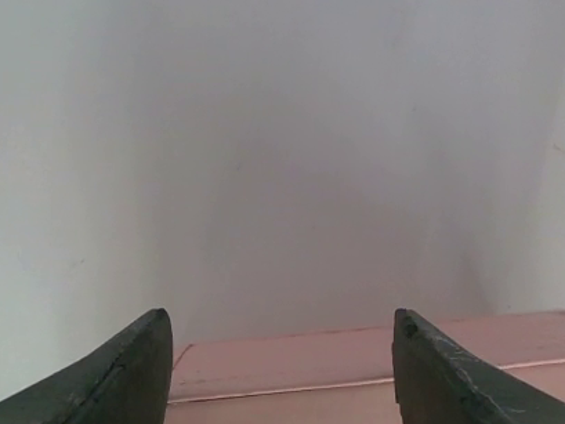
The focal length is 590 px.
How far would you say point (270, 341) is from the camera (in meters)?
0.370

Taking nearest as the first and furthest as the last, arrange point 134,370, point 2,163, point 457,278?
point 134,370 → point 2,163 → point 457,278

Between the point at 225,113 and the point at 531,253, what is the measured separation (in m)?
0.227

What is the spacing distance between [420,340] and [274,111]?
0.937 ft

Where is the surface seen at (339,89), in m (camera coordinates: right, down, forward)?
(0.037, -0.079, 0.391)

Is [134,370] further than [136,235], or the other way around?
[136,235]

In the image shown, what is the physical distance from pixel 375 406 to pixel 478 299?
0.267 meters

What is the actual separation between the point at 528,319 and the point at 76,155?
11.86 inches

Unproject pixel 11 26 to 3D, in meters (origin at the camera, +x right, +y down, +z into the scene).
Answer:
(-0.164, -0.112, 0.368)

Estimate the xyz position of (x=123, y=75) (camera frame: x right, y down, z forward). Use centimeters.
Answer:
(-9.9, -8.4, 37.5)

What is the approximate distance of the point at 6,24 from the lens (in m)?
0.367

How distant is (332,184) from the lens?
390 millimetres

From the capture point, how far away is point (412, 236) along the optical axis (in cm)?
39.6

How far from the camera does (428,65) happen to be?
0.397m

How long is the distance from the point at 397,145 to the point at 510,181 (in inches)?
3.27

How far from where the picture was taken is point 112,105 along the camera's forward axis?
37.4cm

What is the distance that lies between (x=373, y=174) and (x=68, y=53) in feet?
0.676

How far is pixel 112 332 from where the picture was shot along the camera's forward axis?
1.227 feet

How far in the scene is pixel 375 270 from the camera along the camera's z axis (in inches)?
15.48

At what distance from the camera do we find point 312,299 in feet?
1.274

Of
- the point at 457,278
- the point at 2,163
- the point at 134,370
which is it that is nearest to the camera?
the point at 134,370

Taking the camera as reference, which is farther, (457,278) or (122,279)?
(457,278)

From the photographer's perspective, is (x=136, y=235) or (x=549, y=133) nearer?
(x=136, y=235)
